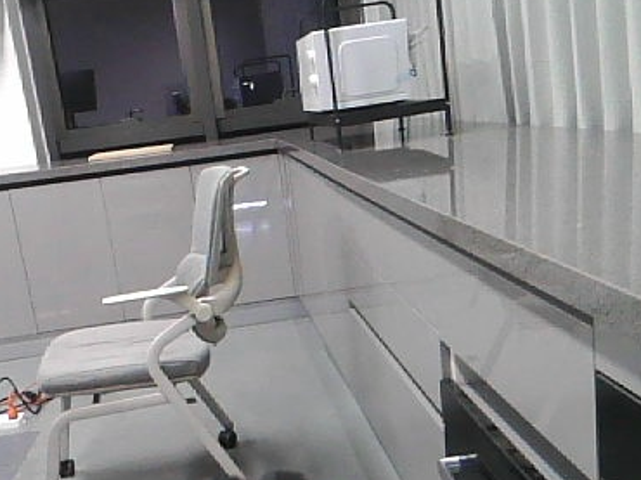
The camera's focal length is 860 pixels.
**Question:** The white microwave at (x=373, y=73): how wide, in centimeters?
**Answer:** 24 cm.

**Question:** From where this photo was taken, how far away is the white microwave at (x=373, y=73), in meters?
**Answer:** 2.70 m.

